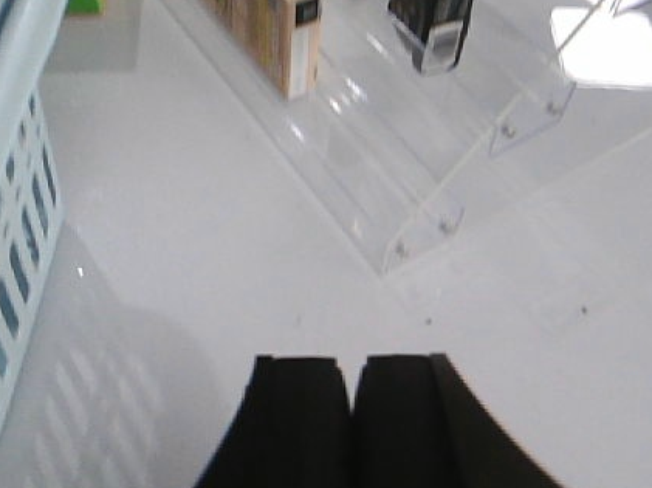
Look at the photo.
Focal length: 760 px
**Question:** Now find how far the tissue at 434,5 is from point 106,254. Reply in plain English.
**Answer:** Measured point to point, point 106,254 and the tissue at 434,5 are 22.1 centimeters apart.

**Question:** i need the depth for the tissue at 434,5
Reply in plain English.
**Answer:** The tissue at 434,5 is at a depth of 37.1 centimeters.

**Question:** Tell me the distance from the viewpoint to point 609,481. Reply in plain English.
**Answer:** The range from the camera to point 609,481 is 37.6 centimeters.

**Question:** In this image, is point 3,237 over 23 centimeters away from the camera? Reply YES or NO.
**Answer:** YES

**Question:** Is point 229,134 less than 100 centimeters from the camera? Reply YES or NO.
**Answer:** YES

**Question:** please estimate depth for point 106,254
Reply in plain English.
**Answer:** The distance from the camera to point 106,254 is 42.5 centimeters.

